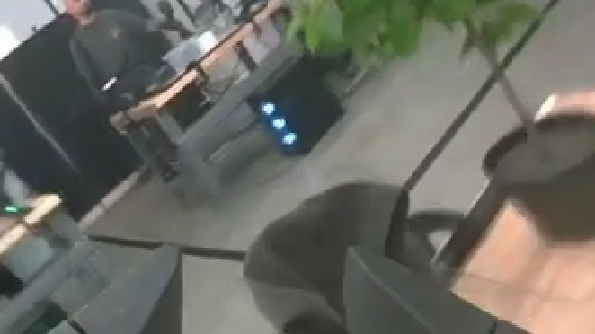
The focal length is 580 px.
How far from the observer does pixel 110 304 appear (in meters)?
0.075

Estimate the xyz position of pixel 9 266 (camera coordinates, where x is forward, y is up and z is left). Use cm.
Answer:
(275.7, -50.5, 145.1)

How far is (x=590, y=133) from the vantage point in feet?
2.019

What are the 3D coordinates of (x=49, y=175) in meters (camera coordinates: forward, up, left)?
(3.804, -0.055, 1.705)

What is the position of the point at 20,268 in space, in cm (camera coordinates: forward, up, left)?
(280.6, -52.1, 141.8)

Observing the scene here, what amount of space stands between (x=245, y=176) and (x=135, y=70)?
101.1 cm

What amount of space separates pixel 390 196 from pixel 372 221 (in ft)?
0.092

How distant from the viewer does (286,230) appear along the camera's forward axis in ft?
1.830

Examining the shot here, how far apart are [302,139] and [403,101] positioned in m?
0.629

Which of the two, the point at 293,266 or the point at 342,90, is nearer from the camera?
the point at 293,266

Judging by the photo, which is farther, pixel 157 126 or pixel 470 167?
pixel 157 126

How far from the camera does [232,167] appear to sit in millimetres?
4038

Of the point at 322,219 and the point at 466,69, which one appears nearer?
the point at 322,219

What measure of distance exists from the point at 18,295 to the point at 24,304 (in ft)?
0.258

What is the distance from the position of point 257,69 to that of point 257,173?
0.683 m

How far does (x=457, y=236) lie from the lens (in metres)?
0.711

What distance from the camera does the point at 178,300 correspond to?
0.092 metres

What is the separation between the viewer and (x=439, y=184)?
8.394 feet

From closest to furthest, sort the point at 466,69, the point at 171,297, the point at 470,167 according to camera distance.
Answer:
the point at 171,297
the point at 470,167
the point at 466,69

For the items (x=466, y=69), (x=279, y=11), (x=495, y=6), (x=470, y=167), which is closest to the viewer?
(x=495, y=6)

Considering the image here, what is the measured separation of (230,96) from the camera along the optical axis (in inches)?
146.34

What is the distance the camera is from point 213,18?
3.789 metres

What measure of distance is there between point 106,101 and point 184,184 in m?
0.801
